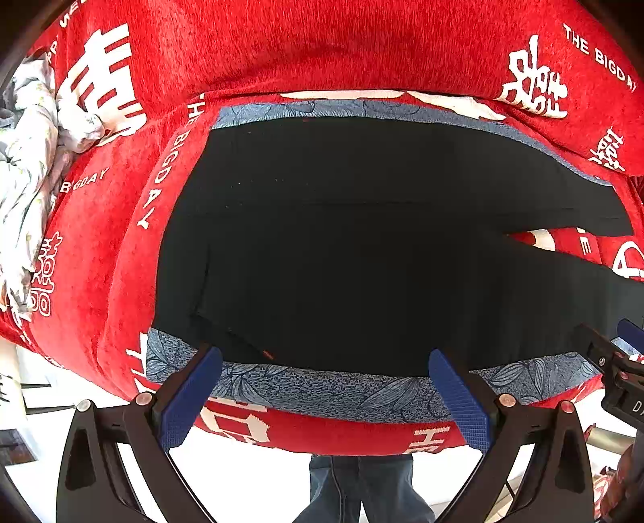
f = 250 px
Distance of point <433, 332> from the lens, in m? 0.18 meters
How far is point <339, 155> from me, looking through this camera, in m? 0.24 meters
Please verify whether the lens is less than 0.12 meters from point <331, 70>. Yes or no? no
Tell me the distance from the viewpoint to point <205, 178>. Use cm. 26 centimeters
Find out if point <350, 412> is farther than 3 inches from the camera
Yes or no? yes
